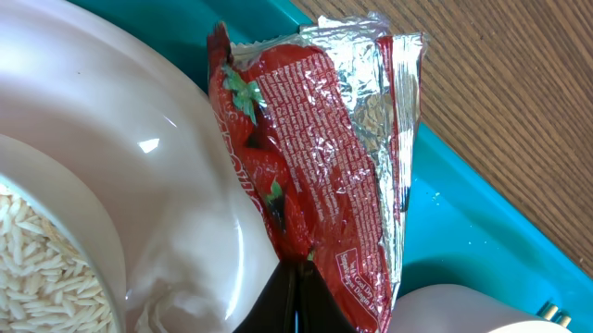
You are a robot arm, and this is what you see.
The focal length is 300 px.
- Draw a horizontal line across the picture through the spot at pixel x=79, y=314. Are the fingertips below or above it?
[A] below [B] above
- B
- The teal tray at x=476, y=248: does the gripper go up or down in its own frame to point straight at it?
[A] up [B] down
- B
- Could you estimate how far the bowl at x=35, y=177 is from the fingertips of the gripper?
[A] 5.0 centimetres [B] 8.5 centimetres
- B
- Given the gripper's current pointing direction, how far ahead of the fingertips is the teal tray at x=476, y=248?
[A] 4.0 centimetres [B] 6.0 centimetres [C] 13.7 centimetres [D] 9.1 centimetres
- B
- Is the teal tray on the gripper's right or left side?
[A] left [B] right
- B
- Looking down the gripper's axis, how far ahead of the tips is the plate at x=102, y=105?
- 2.5 centimetres
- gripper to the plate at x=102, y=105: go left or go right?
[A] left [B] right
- A
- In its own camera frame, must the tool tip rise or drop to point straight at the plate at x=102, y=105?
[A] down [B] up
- B
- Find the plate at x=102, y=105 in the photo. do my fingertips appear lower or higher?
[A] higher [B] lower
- B
